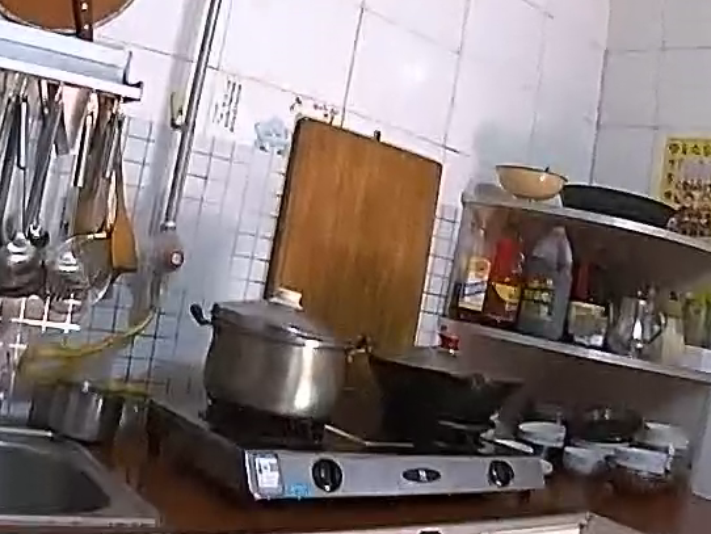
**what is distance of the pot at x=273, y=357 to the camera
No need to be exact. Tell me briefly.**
1.3 metres or so.

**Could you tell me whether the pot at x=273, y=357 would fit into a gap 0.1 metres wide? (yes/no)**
no

